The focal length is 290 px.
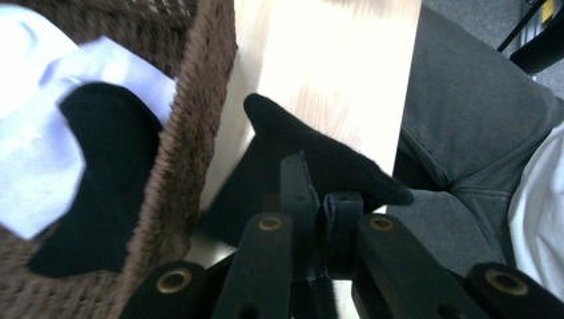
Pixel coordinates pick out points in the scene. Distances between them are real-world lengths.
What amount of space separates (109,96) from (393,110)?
0.808 feet

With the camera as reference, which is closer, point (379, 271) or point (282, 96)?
point (379, 271)

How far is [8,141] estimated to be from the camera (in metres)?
0.209

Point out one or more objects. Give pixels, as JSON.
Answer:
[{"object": "black sock", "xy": [319, 156]}]

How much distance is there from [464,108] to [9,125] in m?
0.493

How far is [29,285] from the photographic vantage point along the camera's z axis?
0.216m

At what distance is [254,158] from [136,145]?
0.099 meters

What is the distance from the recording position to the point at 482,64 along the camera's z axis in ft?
1.291

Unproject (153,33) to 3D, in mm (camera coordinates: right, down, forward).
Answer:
(-112, -110, 250)

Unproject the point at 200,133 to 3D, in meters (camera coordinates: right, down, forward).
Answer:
(-0.051, -0.016, 0.180)

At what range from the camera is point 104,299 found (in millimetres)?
221

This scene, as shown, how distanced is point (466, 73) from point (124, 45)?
0.413m

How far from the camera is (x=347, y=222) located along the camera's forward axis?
8.1cm

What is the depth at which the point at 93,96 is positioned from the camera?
7.31 inches

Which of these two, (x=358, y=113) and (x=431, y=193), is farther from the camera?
(x=431, y=193)

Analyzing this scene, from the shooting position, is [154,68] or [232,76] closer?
[154,68]

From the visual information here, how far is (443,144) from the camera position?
0.426 metres

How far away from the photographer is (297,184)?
9.1cm
